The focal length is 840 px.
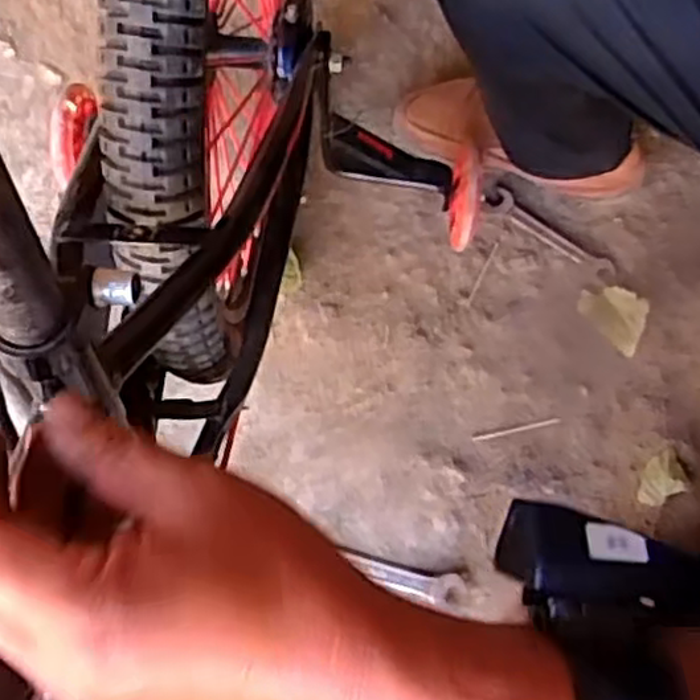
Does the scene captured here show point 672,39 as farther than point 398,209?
No

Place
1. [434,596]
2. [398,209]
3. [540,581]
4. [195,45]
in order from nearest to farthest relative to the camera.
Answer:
1. [540,581]
2. [195,45]
3. [434,596]
4. [398,209]

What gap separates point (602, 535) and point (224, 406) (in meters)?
0.300

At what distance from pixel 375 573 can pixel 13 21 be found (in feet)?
2.343

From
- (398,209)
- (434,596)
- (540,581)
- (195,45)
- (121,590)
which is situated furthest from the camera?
(398,209)

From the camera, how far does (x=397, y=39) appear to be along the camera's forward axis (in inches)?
36.07

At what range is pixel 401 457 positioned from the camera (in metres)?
0.840

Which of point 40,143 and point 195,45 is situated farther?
point 40,143

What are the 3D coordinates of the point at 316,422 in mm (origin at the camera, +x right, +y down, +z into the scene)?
(-32, 69, 848)

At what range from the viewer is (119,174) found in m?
0.428

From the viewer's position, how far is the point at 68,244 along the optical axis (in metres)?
0.409

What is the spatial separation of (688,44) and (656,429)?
0.480 meters

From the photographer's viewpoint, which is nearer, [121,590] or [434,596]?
[121,590]

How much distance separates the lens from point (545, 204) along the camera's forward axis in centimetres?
89.2

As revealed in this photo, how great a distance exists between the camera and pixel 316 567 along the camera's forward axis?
0.274 m

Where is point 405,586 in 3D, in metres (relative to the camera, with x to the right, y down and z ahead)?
(0.053, 0.220, 0.814)

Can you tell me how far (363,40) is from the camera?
920 millimetres

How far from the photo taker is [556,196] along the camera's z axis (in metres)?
0.889

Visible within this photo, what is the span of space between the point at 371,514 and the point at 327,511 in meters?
0.042

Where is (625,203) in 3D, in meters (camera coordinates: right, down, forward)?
(0.295, -0.159, 0.886)

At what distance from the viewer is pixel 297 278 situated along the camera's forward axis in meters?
0.869

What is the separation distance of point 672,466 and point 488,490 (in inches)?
7.01

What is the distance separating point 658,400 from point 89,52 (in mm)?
713
